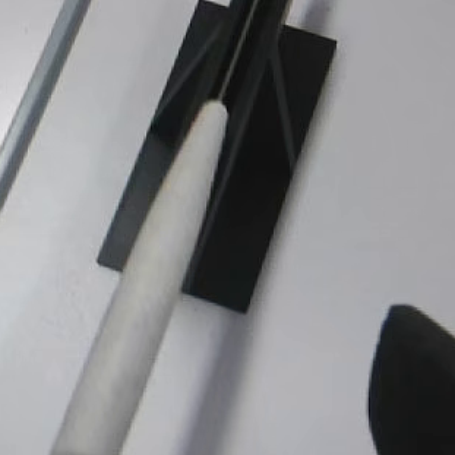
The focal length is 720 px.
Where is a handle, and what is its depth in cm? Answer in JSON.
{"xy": [147, 288], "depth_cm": 20.2}
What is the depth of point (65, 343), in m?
0.34
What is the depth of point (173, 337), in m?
0.34
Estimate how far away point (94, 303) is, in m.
0.35
